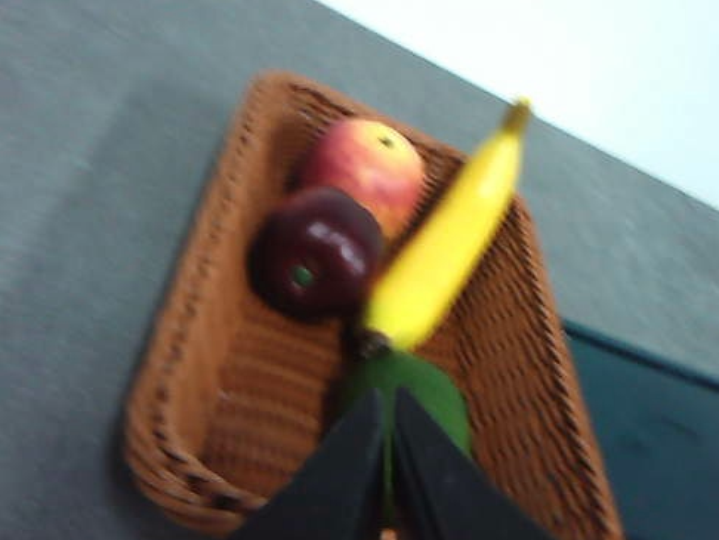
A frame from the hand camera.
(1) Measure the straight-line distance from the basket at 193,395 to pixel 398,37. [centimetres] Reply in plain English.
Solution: Straight-line distance, the basket at 193,395 to pixel 398,37: 55.9 centimetres.
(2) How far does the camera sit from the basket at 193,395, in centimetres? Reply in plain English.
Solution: The distance from the camera to the basket at 193,395 is 24.9 centimetres.
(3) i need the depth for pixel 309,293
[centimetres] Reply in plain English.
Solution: Pixel 309,293 has a depth from the camera of 31.8 centimetres.
